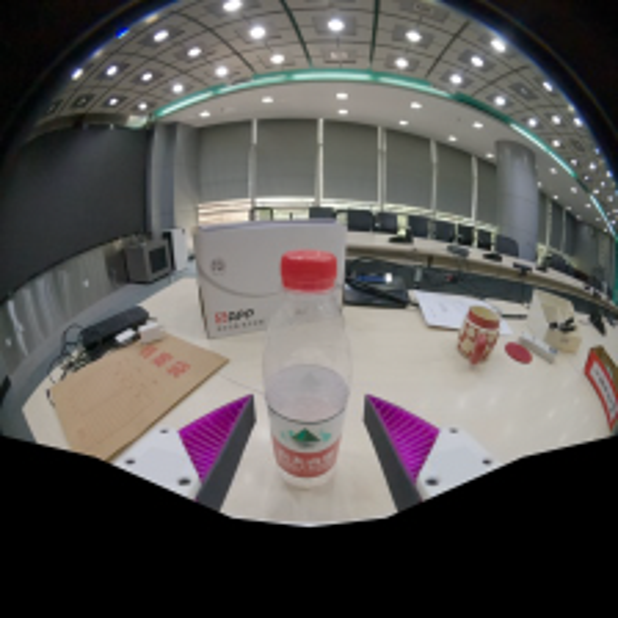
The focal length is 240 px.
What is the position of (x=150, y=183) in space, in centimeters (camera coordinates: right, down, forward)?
(-279.7, -217.1, 306.4)

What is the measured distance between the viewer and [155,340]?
0.440 m

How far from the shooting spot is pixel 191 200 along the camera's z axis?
163.50 inches

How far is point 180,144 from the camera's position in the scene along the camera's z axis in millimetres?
3235

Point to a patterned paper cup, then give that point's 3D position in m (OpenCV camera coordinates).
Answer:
(484, 335), at (0.330, 0.052, 0.368)

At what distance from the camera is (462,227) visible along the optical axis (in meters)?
4.744

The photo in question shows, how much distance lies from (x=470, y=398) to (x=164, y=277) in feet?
13.640

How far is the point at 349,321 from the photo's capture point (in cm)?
55.7

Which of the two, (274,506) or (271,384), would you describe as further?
(274,506)

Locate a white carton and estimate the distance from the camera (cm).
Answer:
(244, 299), 46.2 cm

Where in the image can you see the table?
(525,415)

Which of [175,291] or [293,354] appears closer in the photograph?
[293,354]

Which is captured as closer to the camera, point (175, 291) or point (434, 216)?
point (175, 291)

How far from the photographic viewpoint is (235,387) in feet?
1.129

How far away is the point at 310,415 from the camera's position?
147mm

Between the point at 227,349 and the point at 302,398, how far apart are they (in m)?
0.333

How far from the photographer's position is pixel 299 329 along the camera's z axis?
0.451ft

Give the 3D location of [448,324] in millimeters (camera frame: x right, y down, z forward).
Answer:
(338, 40, 522)

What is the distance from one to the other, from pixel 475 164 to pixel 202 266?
6916mm

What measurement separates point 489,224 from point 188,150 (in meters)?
7.454
